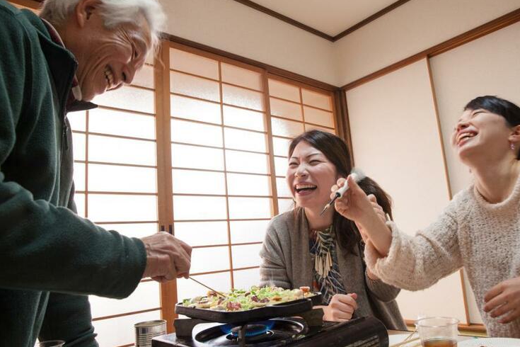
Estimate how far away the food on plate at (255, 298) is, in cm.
111.9
